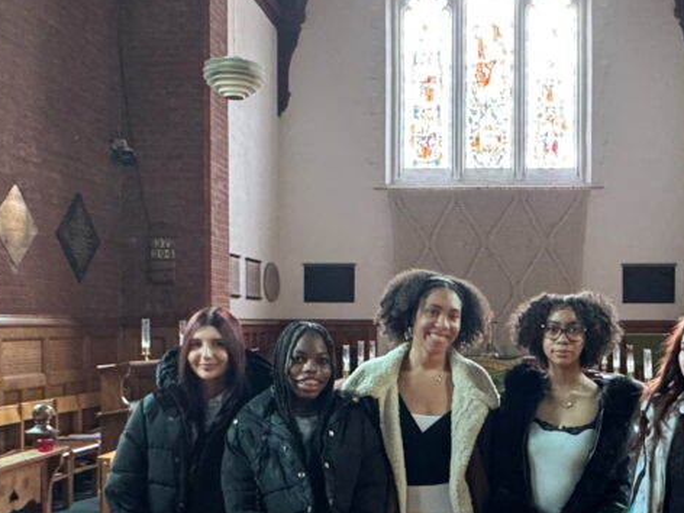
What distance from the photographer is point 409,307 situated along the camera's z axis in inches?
80.4

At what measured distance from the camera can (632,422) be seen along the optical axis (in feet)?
6.08

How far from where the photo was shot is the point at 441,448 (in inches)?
75.7

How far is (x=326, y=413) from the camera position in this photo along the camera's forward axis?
1.89 m

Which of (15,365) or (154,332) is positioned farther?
(154,332)

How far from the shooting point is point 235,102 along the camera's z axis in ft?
28.9

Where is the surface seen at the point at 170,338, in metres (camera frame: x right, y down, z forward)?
(-1.57, 0.79, 7.65)

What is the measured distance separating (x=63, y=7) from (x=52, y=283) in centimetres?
232

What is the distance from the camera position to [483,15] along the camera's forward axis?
10.5 m

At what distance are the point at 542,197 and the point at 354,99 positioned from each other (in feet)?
9.05

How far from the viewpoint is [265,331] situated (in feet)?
31.4

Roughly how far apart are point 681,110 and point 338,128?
4.42 meters

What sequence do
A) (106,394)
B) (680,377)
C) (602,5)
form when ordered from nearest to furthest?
(680,377), (106,394), (602,5)

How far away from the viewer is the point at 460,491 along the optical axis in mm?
1867

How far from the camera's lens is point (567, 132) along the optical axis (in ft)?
33.3

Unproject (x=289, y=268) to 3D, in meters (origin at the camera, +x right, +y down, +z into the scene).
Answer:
(-0.64, 0.19, 10.38)

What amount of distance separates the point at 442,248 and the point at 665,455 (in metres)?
8.42

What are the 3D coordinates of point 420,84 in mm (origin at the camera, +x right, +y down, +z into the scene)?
(1083, -2234, 10569)

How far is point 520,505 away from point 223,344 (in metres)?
0.87

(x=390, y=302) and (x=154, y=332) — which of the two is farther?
(x=154, y=332)

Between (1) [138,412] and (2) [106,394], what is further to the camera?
(2) [106,394]

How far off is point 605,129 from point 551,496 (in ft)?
28.9

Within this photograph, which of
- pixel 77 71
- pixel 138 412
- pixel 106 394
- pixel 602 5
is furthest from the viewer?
pixel 602 5
